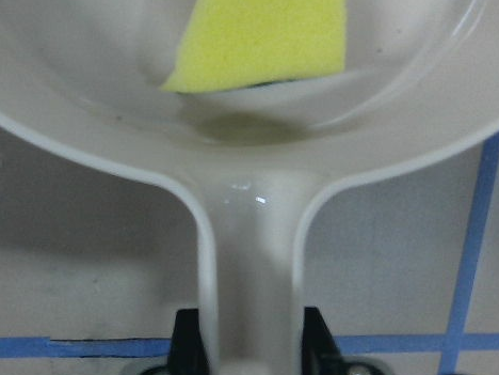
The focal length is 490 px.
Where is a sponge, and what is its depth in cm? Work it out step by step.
Pixel: (254, 32)
Opposite edges: (183, 36), (344, 36)
Span in pixels = 344 - 183 = 161 px
True span ≈ 5.5 cm
Depth = focal length * true span / span in pixels = 490 * 5.5 / 161 = 16.7 cm
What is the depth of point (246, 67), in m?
0.17
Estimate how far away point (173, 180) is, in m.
0.14
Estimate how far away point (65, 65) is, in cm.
17.2
